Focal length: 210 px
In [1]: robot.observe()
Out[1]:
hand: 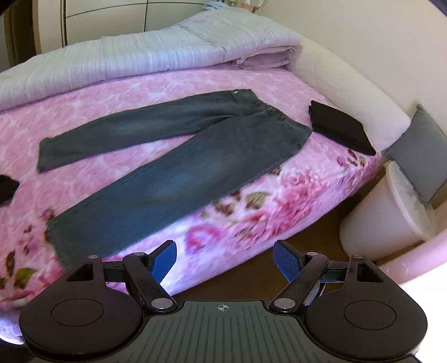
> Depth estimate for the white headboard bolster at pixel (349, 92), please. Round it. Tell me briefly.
Around 82 centimetres.
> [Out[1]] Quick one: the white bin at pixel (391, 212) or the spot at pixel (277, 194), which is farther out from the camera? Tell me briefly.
Farther: the white bin at pixel (391, 212)
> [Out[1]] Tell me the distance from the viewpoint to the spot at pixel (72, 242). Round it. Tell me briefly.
The spot at pixel (72, 242) sits about 35 centimetres away.
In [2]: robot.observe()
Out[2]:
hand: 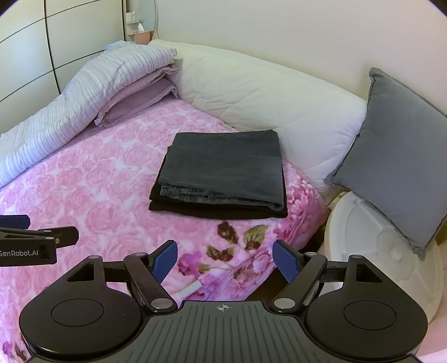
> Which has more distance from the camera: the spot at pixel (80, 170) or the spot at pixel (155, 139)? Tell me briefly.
The spot at pixel (155, 139), it's more distant.
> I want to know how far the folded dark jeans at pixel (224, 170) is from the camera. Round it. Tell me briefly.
Approximately 51 centimetres.
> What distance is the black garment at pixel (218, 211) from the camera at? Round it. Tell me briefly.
Approximately 48 centimetres.
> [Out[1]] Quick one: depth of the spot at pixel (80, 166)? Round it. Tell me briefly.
It's 46 centimetres away.
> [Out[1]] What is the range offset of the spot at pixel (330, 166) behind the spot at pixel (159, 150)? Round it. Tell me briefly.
Depth difference is 9 centimetres.
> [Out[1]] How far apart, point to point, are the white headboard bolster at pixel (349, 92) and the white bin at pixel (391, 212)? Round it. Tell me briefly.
About 65 centimetres, straight-line.
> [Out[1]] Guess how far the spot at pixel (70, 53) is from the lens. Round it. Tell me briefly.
About 69 centimetres from the camera.
